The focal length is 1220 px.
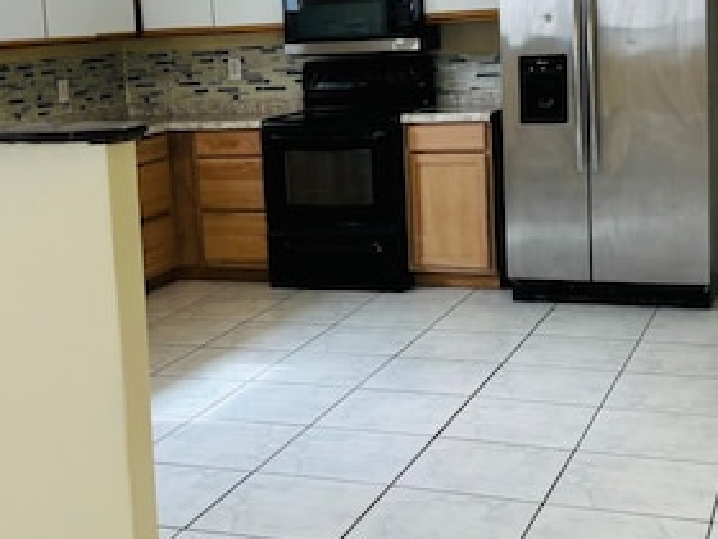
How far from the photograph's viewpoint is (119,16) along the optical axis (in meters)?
6.12

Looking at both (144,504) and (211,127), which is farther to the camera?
(211,127)

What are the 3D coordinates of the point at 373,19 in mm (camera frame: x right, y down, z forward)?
(66, -1183, 5715)

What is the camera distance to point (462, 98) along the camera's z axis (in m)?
6.02

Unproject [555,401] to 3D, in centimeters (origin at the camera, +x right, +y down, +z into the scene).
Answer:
(63, 42, 397)

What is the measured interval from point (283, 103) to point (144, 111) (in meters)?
0.82

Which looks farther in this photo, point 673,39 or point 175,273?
point 175,273

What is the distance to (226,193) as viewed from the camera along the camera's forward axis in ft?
19.7

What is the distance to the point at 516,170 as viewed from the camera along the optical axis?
17.3 ft

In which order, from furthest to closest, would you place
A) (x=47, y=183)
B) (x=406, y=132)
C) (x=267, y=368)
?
(x=406, y=132) > (x=267, y=368) > (x=47, y=183)

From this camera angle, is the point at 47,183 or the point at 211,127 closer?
the point at 47,183

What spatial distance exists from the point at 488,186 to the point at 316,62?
118 cm

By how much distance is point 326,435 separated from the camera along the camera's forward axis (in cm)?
376

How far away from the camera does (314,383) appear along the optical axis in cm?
430

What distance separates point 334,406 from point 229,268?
86.8 inches

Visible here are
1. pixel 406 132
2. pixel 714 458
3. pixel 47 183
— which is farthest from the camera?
pixel 406 132

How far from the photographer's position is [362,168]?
5.63m

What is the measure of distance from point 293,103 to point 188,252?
0.97 meters

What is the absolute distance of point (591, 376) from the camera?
4.24m

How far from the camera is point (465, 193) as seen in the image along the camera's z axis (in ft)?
18.2

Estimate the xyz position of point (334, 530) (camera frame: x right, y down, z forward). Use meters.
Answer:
(-0.06, 0.65, 3.06)

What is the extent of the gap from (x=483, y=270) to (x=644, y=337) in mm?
1074

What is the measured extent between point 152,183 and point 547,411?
2748mm
